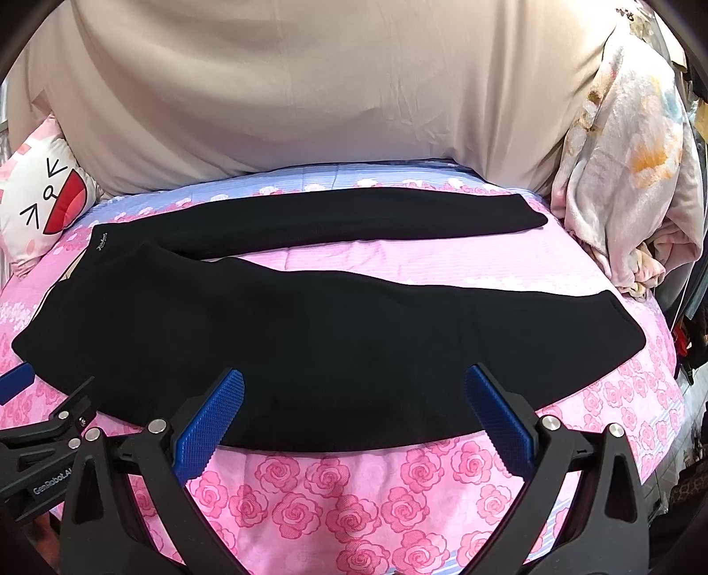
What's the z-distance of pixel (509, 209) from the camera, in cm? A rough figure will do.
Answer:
42 cm from the camera.
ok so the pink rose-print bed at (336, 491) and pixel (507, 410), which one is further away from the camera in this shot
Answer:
It would be the pink rose-print bed at (336, 491).
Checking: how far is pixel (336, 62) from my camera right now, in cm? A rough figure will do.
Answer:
Somewhere near 32 cm.
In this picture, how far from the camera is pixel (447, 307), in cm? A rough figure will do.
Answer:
Roughly 26 cm from the viewpoint.
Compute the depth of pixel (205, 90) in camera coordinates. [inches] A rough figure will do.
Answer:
Its depth is about 12 in.
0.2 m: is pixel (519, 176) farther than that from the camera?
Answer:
Yep.
